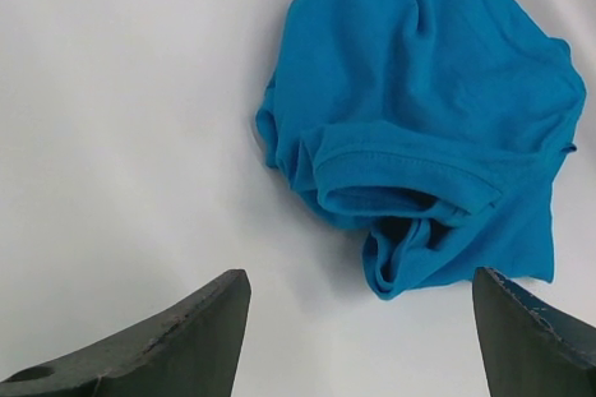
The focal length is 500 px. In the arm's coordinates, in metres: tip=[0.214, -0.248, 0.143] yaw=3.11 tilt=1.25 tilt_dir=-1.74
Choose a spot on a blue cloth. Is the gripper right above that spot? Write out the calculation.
Blue cloth: pixel (420, 110)
Spot straight below the gripper: (263, 332)
Error right in the image ~ 0.062 m
Error up in the image ~ 0.110 m
Image right, in the arm's axes = (cos(yaw), sin(yaw)) = (cos(3.11), sin(3.11)) = (-1.000, 0.032)
Image up, in the arm's axes = (-sin(yaw), cos(yaw)) = (-0.032, -1.000)
Move = error right * image right + error up * image up = 0.062 * (-1.000, 0.032) + 0.110 * (-0.032, -1.000) = (-0.066, -0.108) m
Target = tip + move = (0.214, -0.248) + (-0.066, -0.108) = (0.148, -0.356) m
Length of the move = sqrt((-0.066)**2 + (-0.108)**2) = 0.127 m
Lined up (within 0.02 m)? 0.127 >= 0.02, so no
